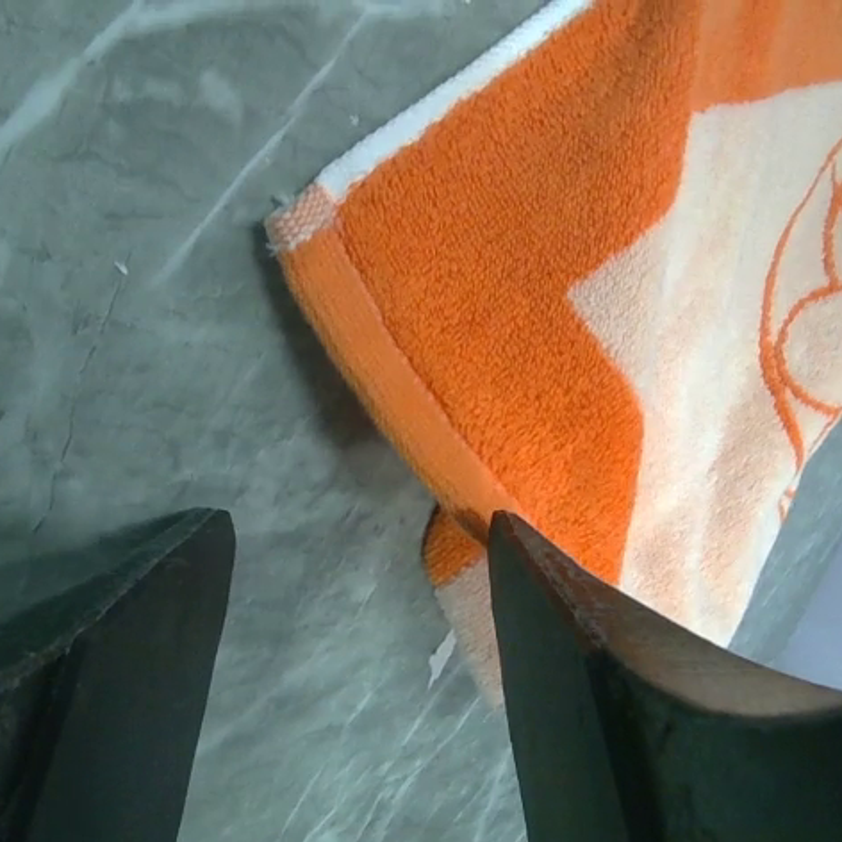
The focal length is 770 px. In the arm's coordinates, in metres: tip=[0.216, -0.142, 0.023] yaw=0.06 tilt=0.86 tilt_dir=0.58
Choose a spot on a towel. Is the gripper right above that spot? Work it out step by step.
Towel: pixel (737, 213)
Going straight down, the gripper lands at: (288, 482)
Gap right in the image ~ 0.182 m
Gap up in the image ~ 0.030 m
Image right, in the arm's axes = (cos(yaw), sin(yaw)) = (cos(0.06), sin(0.06)) = (0.998, 0.060)
Image up, in the arm's axes = (-sin(yaw), cos(yaw)) = (-0.060, 0.998)
Move = gap right * image right + gap up * image up = 0.182 * (0.998, 0.060) + 0.030 * (-0.060, 0.998) = (0.180, 0.041) m
New position = tip + move = (0.216, -0.142) + (0.180, 0.041) = (0.396, -0.101) m
Distance to move = sqrt(0.180**2 + 0.041**2) = 0.185 m
Lined up (within 0.02 m)? 0.185 >= 0.02, so no
